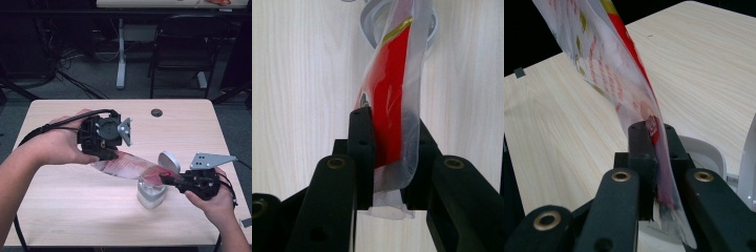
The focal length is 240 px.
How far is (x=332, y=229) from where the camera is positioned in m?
0.05

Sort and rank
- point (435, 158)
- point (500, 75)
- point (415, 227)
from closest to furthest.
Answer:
point (435, 158) < point (500, 75) < point (415, 227)

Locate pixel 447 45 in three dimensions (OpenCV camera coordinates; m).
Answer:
(0.098, -0.114, 0.339)

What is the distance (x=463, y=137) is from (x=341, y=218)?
31.6 centimetres

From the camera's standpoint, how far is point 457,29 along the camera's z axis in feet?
1.10

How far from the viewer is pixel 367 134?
0.312ft

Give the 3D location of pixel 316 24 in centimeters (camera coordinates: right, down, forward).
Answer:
(-9.8, -16.0, 36.9)

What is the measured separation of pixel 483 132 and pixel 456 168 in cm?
28.9

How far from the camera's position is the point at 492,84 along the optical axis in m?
0.33

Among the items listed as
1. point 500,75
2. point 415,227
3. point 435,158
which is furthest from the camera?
point 415,227

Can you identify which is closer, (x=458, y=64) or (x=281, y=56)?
(x=458, y=64)

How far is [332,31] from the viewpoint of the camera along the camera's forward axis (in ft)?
1.20

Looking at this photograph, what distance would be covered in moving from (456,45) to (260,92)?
0.32 metres

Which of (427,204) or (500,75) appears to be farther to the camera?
(500,75)

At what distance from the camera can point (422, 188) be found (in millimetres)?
88

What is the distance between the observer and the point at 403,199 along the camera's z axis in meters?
0.09

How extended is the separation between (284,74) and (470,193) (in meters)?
0.38

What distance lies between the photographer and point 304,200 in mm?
61

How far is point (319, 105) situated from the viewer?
0.38 m

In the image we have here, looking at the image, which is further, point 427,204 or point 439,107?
point 439,107

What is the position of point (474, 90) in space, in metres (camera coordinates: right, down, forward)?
(0.133, -0.050, 0.338)

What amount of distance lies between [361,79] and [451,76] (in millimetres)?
132

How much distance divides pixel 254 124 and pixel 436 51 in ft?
1.05
